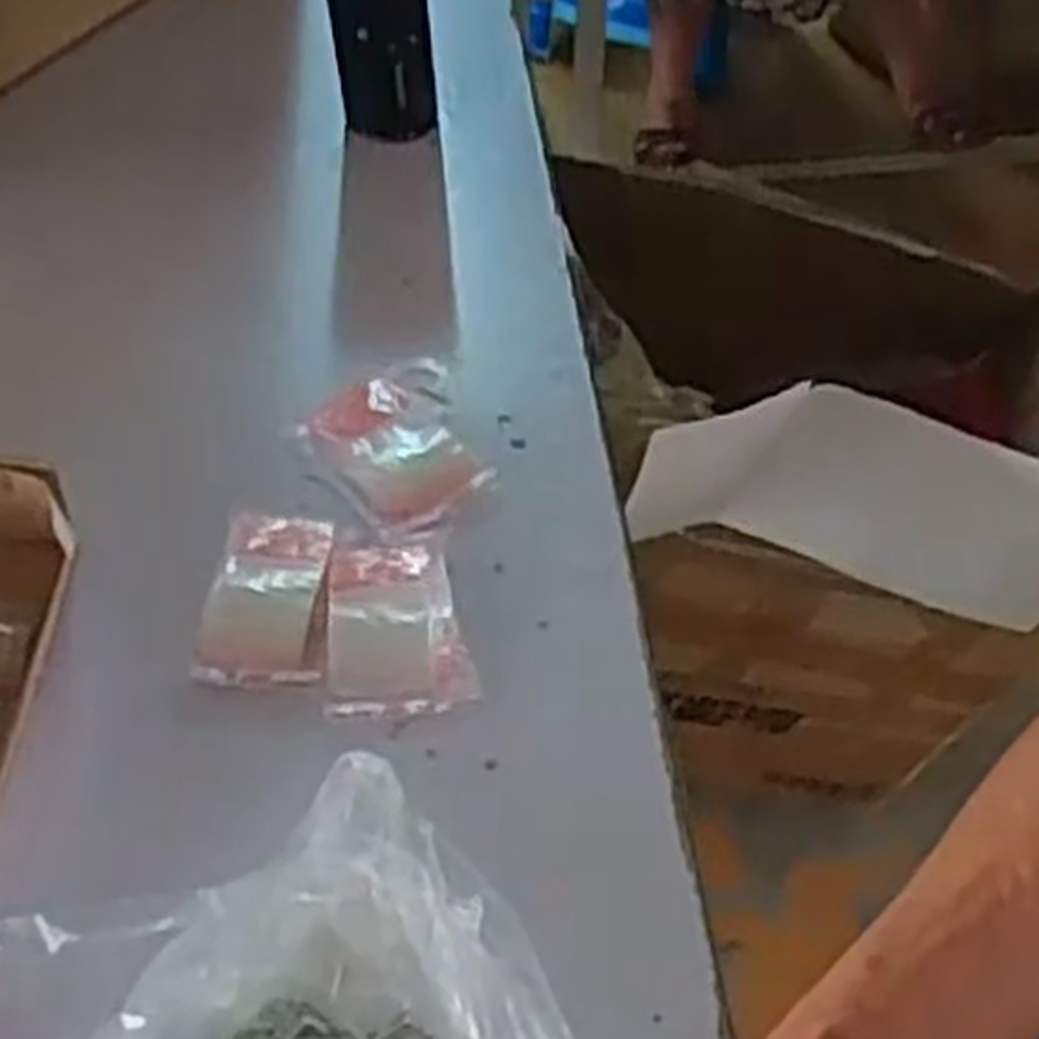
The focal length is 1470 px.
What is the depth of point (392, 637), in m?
0.756
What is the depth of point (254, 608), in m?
0.754
